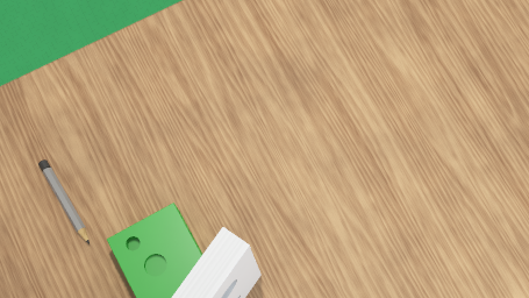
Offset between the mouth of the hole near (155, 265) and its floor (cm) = 0.5cm
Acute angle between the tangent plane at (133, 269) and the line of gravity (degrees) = 90°
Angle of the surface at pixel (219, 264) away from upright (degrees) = 90°
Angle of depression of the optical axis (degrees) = 73°
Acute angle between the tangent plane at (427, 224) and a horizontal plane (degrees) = 0°
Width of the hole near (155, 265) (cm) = 1.9cm
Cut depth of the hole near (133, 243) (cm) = 0.9cm
